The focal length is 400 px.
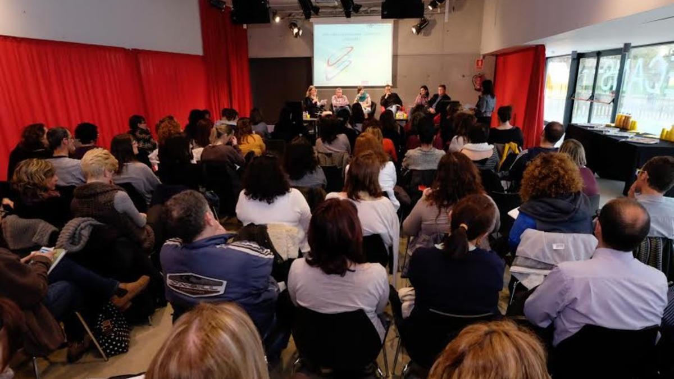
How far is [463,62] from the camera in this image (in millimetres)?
10562

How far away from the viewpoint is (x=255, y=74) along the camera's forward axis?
11328mm

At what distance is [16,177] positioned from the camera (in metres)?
2.53

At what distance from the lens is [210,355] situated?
0.80 meters

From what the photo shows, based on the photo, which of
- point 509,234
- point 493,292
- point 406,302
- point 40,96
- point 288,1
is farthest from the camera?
point 288,1

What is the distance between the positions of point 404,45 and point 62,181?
9.22 meters

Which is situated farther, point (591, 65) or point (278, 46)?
point (278, 46)

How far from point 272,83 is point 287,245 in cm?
965

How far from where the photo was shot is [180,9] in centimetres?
793

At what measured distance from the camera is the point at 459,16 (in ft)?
33.8

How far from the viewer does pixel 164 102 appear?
24.0 ft

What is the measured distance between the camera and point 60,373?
2373 millimetres

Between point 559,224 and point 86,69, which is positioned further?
point 86,69

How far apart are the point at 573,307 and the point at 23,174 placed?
3131 millimetres

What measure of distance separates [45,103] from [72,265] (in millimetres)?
3730

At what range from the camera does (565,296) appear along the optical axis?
61.5 inches

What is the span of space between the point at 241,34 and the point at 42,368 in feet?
32.3

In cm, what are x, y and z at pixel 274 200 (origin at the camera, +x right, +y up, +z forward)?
(-40, -7, 255)

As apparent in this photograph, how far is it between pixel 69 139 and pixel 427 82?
9064mm

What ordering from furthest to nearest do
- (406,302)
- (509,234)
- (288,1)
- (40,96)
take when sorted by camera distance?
(288,1) > (40,96) > (509,234) > (406,302)

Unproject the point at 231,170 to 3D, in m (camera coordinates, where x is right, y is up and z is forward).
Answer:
(-1.08, 0.19, 4.03)

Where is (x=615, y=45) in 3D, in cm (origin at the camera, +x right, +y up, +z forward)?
(473, 244, 671)

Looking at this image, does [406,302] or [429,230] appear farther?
[429,230]
